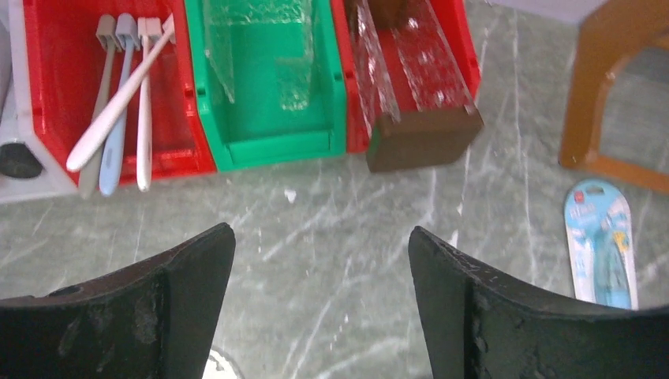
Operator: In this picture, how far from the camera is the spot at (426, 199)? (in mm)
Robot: roughly 360 millimeters
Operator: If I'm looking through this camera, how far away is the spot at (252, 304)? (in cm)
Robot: roughly 33.1 centimeters
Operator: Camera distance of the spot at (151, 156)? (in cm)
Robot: roughly 28.8 centimeters
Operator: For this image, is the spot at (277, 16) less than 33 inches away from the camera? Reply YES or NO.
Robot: YES
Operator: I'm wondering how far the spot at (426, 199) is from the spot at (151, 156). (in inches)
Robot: roughly 10.5 inches
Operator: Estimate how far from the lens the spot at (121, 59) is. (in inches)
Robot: roughly 13.1 inches
